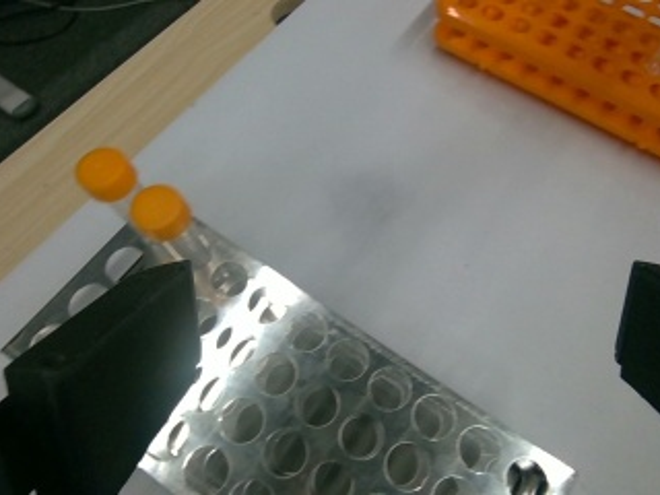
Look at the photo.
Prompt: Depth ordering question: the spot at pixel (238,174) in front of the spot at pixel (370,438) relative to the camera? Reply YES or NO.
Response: NO

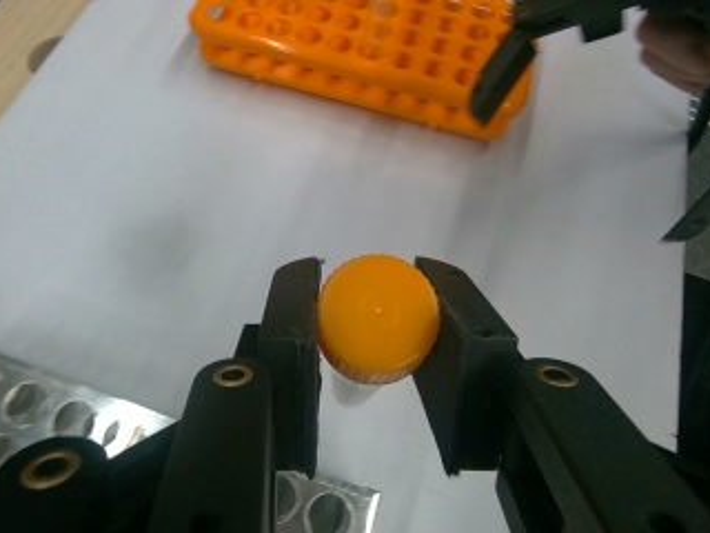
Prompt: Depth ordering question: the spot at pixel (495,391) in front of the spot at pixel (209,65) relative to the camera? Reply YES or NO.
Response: YES

